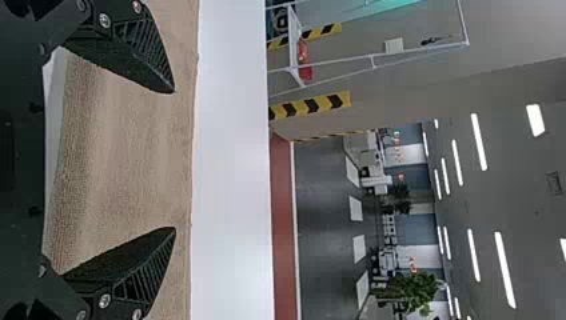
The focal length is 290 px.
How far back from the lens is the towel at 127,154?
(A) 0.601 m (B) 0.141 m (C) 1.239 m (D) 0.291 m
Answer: (D) 0.291 m
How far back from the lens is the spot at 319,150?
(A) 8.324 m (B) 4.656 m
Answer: (B) 4.656 m
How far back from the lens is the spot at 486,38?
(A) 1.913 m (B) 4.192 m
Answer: (A) 1.913 m
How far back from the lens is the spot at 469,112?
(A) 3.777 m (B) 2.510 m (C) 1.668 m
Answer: (B) 2.510 m
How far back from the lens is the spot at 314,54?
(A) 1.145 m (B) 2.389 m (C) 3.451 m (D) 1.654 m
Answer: (B) 2.389 m
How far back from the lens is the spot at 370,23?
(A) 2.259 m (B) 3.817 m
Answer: (A) 2.259 m
